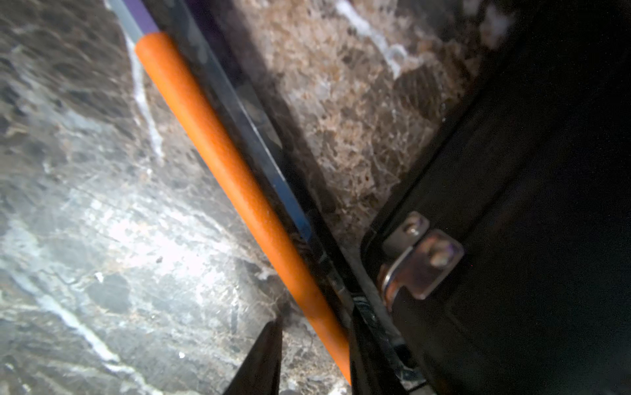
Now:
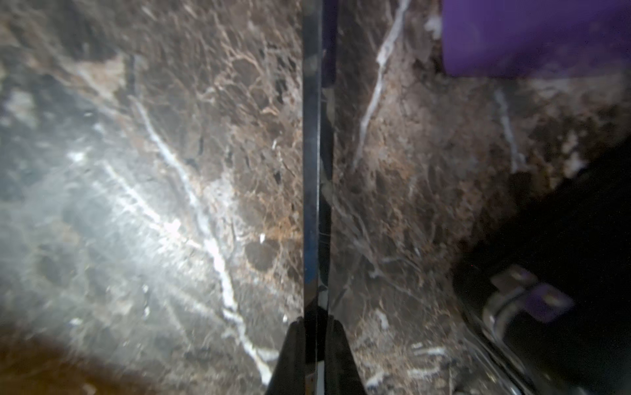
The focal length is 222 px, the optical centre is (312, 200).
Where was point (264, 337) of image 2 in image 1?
[170, 380]
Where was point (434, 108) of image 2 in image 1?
[225, 36]
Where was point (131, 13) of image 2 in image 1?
out of view
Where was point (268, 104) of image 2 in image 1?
[9, 122]
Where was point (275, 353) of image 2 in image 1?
[193, 392]
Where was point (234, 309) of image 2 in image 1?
[117, 361]
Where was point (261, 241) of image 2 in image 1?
[101, 280]
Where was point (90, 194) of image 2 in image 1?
out of view
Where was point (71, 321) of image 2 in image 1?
out of view
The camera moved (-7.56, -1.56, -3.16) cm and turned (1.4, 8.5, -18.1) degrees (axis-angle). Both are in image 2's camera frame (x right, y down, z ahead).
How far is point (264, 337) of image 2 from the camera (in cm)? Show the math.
Same point in image 1: (170, 380)
Lens distortion: small, but non-square pixels can throw off triangulation
Depth ≈ 12.0 cm
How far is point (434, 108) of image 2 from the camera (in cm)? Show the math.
Same point in image 1: (225, 36)
Lens distortion: small, but non-square pixels can throw off triangulation
Depth ≈ 9.8 cm
